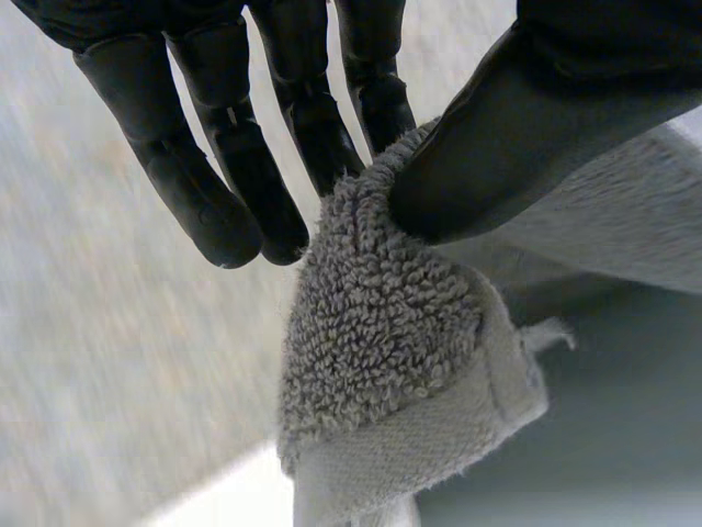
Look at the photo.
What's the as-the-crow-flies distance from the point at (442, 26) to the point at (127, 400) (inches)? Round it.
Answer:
roughly 26 in
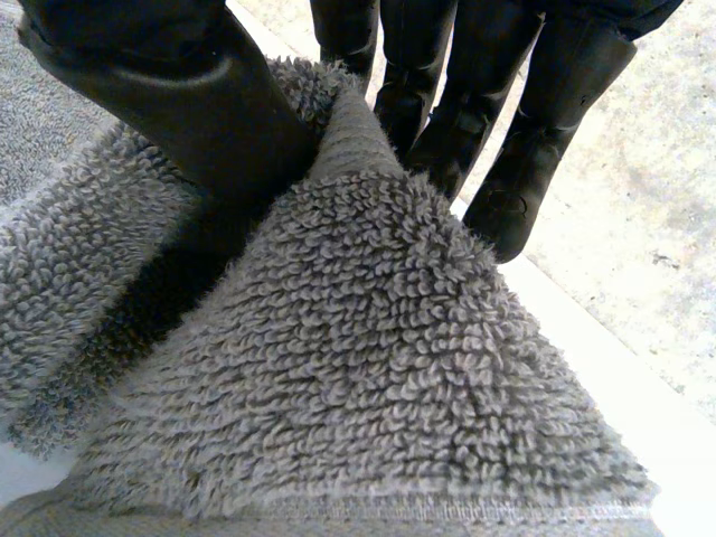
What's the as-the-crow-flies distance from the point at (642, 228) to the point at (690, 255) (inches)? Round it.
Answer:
roughly 2 in
